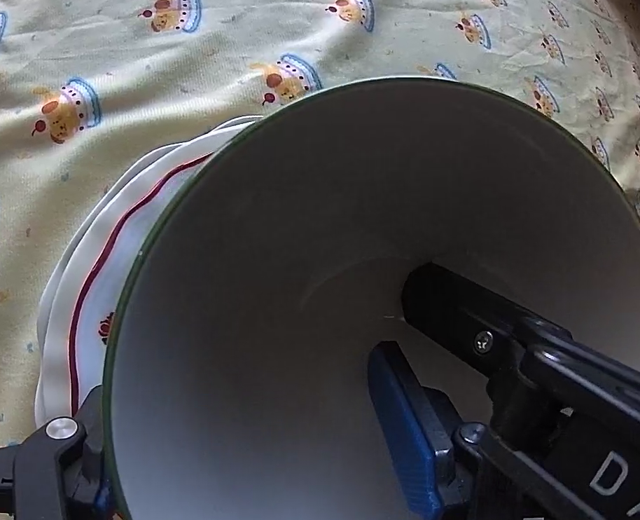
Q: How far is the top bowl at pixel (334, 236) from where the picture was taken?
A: 4.4 inches
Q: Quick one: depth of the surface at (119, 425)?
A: 2.5 inches
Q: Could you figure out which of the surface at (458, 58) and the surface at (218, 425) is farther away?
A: The surface at (458, 58)
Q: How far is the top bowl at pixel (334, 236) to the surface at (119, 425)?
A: 2.8 inches
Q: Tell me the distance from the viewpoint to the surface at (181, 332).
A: 3.2 inches
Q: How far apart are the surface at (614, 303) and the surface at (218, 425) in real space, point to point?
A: 4.1 inches
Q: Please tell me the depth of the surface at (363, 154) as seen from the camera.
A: 3.7 inches
